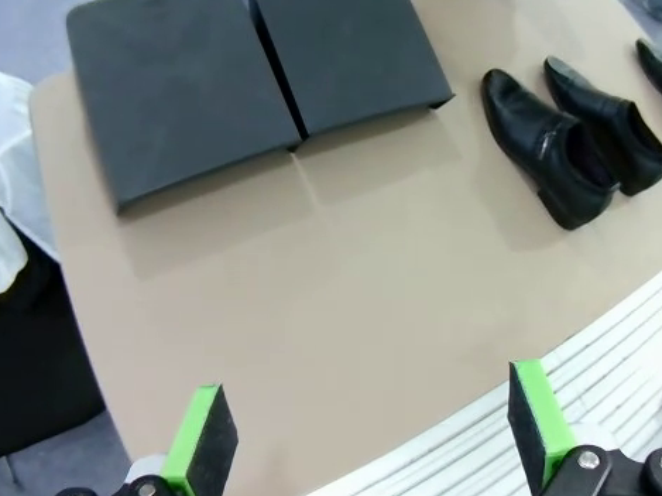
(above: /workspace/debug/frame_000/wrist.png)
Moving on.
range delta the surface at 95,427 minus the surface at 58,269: 20.1 cm
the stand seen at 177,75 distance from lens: 52.8 cm
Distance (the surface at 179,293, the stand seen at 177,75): 23.7 cm
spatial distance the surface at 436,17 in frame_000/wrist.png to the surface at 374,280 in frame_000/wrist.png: 47.8 cm
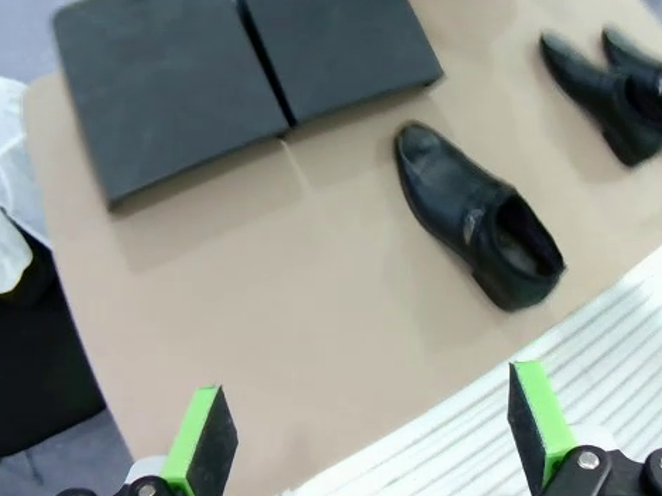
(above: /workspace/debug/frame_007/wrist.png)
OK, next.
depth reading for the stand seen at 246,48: 55.3 cm
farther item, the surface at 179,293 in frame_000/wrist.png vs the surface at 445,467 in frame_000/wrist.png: the surface at 445,467 in frame_000/wrist.png
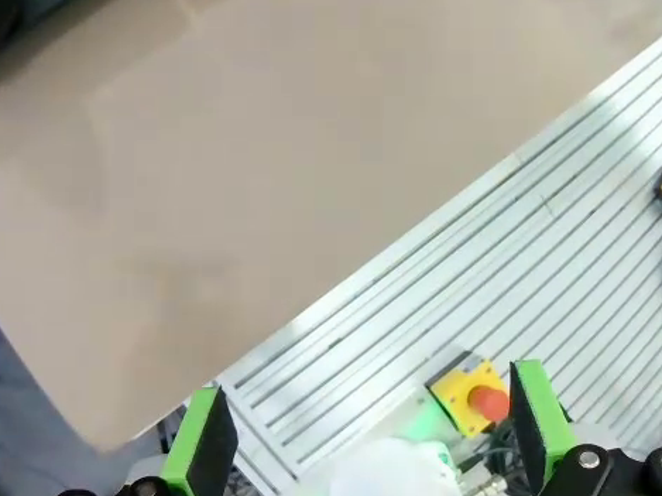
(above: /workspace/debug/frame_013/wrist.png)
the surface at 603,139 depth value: 68.7 cm
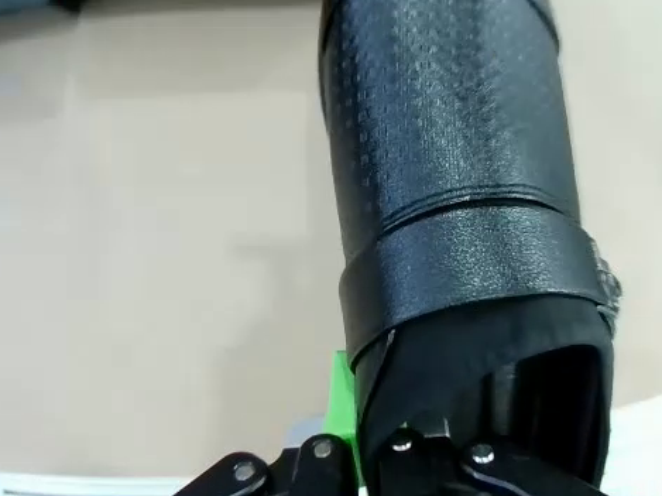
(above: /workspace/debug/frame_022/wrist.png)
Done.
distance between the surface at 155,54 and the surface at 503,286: 34.0 cm
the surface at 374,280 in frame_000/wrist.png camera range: 58.5 cm
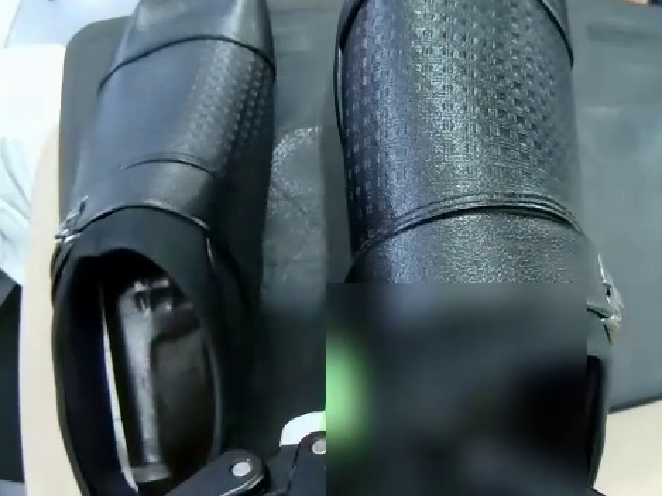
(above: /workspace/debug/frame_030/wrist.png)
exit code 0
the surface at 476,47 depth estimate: 12.3 cm
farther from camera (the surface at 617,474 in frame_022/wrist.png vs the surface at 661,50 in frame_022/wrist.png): the surface at 617,474 in frame_022/wrist.png
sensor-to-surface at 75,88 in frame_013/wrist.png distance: 40.7 cm
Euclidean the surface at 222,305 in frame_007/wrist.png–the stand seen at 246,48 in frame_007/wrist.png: 28.9 cm
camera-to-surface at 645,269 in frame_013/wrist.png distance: 70.8 cm
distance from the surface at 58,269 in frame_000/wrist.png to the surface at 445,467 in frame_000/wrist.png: 88.4 cm
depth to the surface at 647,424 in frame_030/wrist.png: 30.4 cm
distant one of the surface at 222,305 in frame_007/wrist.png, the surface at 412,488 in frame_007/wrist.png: the surface at 412,488 in frame_007/wrist.png
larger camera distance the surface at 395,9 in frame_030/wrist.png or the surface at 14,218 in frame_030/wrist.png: the surface at 14,218 in frame_030/wrist.png
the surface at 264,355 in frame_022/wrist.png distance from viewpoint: 35.6 cm
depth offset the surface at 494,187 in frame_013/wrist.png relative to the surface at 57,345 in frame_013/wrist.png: 24.0 cm
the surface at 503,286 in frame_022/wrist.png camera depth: 9.5 cm
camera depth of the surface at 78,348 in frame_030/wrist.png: 19.1 cm
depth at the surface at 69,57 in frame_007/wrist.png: 49.5 cm
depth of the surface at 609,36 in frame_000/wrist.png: 88.9 cm
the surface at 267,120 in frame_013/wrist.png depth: 44.7 cm
